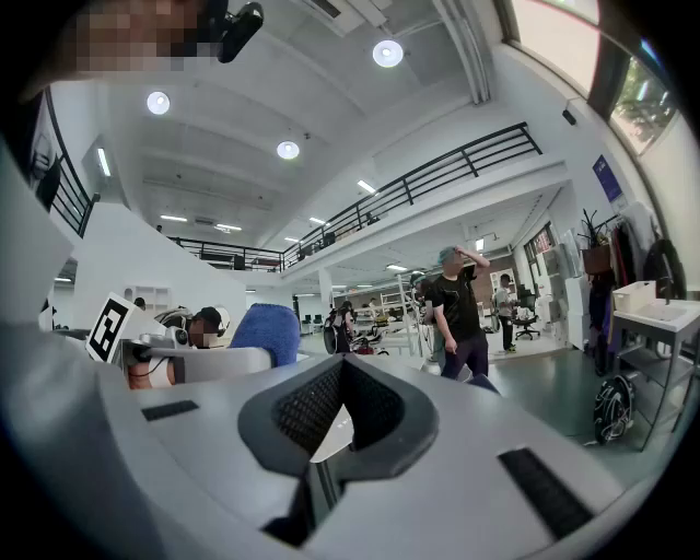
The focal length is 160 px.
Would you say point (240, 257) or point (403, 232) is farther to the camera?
point (240, 257)

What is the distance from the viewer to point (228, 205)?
18.623ft

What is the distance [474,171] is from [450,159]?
0.561 meters

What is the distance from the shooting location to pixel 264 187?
206.69 inches

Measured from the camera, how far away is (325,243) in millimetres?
4840

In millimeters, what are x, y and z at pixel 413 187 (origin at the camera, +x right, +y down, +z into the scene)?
(1332, -1772, 2991)

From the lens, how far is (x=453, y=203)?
2.318 m

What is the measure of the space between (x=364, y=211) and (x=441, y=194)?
75.94 inches

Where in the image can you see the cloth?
(267, 327)

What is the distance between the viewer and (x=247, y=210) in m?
6.253

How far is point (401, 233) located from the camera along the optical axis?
2.960 meters

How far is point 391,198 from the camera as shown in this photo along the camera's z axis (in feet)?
11.139

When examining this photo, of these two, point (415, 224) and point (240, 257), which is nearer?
point (415, 224)

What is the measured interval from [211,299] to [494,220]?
6722 mm

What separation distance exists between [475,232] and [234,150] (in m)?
7.187

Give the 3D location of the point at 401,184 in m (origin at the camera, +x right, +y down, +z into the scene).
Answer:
(1.171, -1.978, 3.245)

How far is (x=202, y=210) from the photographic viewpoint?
553.7cm

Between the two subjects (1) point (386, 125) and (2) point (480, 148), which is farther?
(1) point (386, 125)
